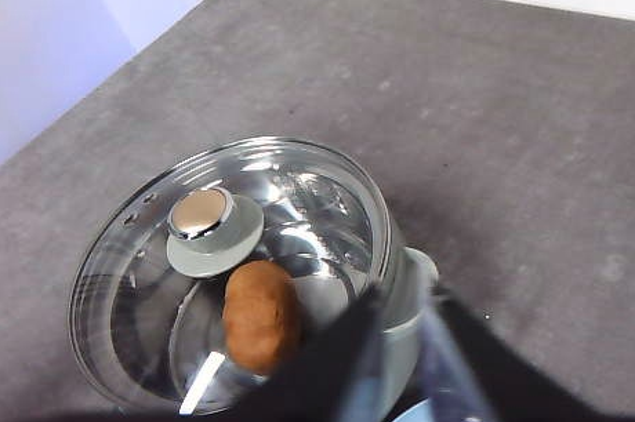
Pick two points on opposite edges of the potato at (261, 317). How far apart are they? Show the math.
Real span ≈ 5.9 cm
Opposite edges: (222, 317), (301, 317)
Span in the image = 301 - 222 = 79 px
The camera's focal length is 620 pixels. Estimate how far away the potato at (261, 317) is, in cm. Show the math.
Depth = focal length * real span / span in the image = 620 * 5.9 / 79 = 46.3 cm
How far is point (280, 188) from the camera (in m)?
0.54
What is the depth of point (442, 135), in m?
0.70
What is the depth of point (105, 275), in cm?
49.2
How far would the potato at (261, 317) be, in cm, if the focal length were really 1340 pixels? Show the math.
Depth = focal length * real span / span in the image = 1340 * 5.9 / 79 = 100.1 cm
